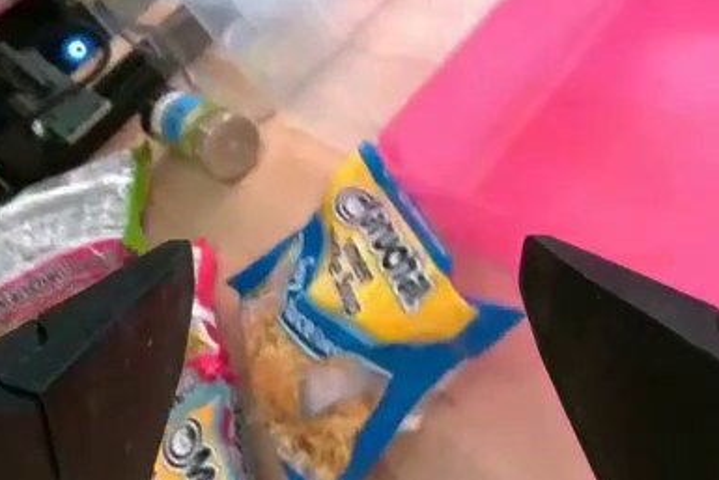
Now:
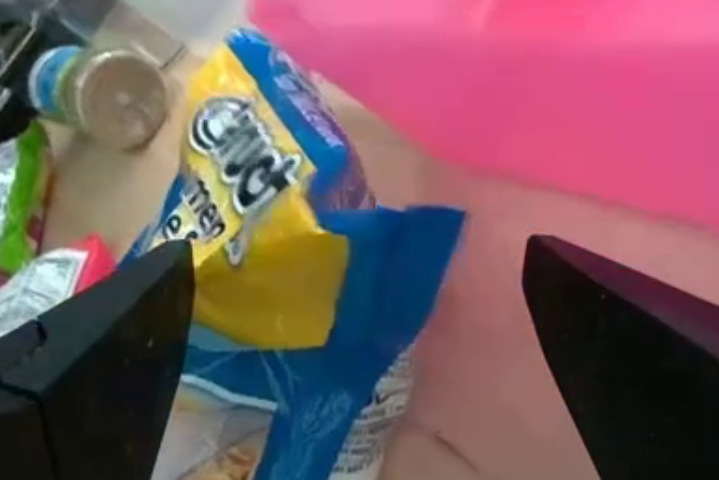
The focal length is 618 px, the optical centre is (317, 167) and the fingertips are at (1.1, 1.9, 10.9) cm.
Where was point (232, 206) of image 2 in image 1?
[378, 267]
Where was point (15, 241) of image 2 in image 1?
[137, 229]
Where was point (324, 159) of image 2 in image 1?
[439, 259]
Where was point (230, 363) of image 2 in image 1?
[371, 351]
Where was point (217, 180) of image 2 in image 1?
[366, 249]
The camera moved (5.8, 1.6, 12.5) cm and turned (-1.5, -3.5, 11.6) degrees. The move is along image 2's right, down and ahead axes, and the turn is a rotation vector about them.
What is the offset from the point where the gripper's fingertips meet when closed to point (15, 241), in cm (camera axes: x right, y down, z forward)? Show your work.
Same point in image 1: (137, 229)
Lens distortion: small
Without the rotation = (137, 229) rotated by (1.5, 3.5, -11.6) degrees = (192, 242)
Shift in x = 192 − 15 = 177 px
Pixels from centre = 192 − 317 = -125 px
Depth = (focal length × move right − pixels from centre × move ahead) / shift = (618 × 5.8 − (-125) × 12.5) / 177 = (3584.4 − (-1562.5)) / 177 = 5146.9 / 177 = 29.1 cm
Right of the camera = (x − centre x) × depth / focal length = (15 − 317) × 29.1 / 618 = -14.2 cm
Down from the camera = (y − centre y) × depth / focal length = (241 − 167) × 29.1 / 618 = 3.5 cm
From the fingertips = (right, down, depth) − fingertips = (-14.2, 3.5, 29.1) − (1.1, 1.9, 10.9) = (-15.3, 1.6, 18.2) cm
Between the fingers? no
